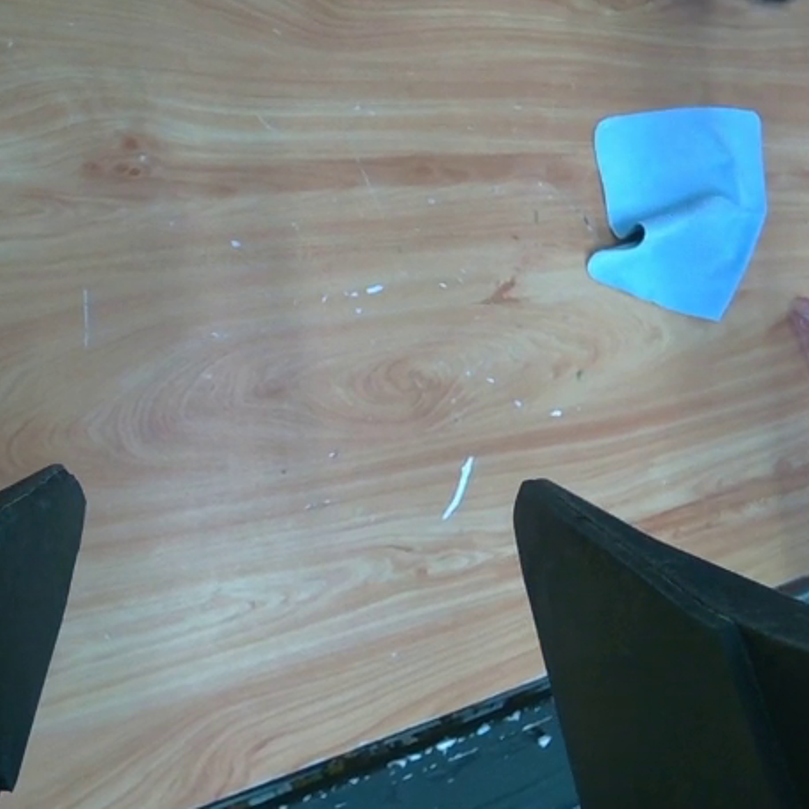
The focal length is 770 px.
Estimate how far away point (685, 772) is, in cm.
8.3
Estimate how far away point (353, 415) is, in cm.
35.3
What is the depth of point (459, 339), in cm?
37.7
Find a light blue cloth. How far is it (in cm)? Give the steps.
Location: (677, 154)
Edge pixels: (673, 310), (684, 109)
Apparent size = sqrt((684 - 673)**2 + (310 - 109)**2) = 201 px
Physical size ~ 11.8 cm
Depth = focal length * physical size / apparent size = 770 * 11.8 / 201 = 45.2 cm
